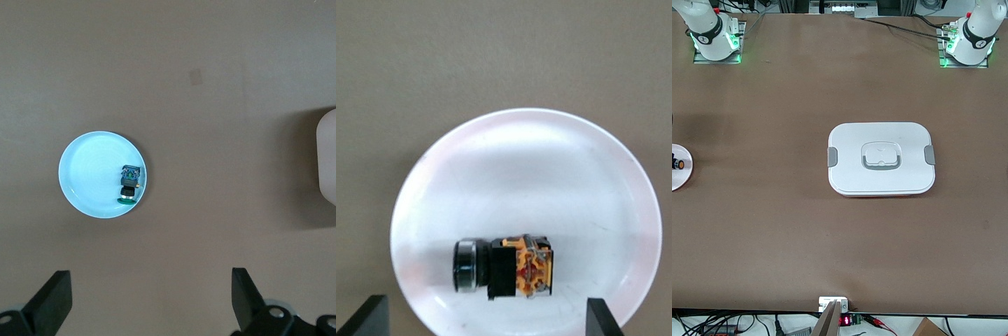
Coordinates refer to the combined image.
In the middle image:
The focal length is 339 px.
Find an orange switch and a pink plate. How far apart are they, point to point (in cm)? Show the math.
Orange switch: at (506, 266), depth ≈ 22.0 cm
Pink plate: at (528, 168), depth ≈ 23.7 cm
Gap across the image ≈ 6.6 cm
Depth gap = 23.7 - 22.0 = 1.7 cm
Straight-line distance = √(gap across the image² + depth gap²) = √(6.6² + 1.7²) = 6.8 cm
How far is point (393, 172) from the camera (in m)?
0.236
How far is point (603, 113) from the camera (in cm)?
23.4
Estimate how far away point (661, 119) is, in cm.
23.7
